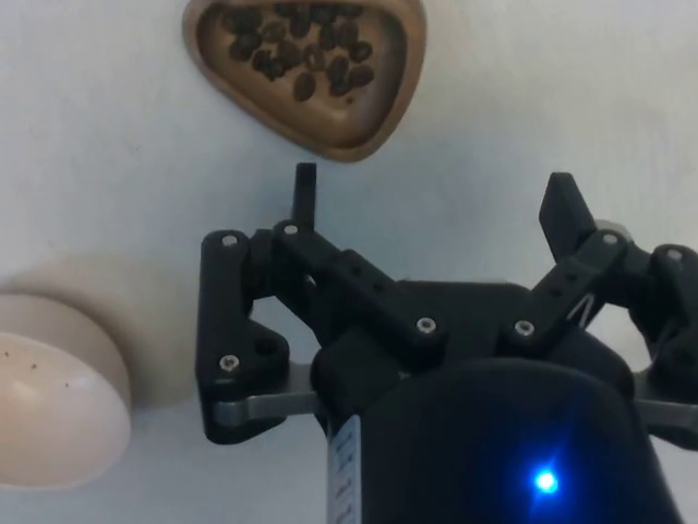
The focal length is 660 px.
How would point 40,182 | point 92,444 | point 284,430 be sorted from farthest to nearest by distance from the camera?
point 284,430 > point 92,444 > point 40,182

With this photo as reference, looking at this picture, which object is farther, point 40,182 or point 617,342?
point 617,342

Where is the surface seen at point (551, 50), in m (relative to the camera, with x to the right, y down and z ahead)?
(0.087, -0.097, 0.291)

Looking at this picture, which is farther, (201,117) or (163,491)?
(163,491)

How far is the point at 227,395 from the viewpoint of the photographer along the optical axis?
0.138 meters

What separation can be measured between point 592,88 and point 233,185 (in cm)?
17.3

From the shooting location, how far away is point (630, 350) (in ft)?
1.333

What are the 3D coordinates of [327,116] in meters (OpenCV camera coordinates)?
(-0.011, -0.071, 0.299)

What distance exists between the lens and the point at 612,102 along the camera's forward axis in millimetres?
307

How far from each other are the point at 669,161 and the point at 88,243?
293 millimetres

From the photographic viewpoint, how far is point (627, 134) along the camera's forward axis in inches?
12.49

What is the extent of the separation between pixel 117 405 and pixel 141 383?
7.1 centimetres

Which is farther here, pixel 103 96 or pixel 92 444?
pixel 92 444

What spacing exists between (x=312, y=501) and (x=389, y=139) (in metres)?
0.294

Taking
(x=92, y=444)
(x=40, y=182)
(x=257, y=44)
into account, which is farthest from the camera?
(x=92, y=444)

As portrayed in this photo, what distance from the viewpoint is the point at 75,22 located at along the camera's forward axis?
0.275 metres

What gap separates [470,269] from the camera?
0.363m

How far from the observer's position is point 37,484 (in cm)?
37.4

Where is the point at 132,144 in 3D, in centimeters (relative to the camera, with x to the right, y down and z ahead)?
(-10.1, -6.0, 30.9)

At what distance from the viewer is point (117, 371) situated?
34.3 cm

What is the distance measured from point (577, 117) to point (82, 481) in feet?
1.065

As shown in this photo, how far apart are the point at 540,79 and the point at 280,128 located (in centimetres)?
11.8

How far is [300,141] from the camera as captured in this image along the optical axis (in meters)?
0.294
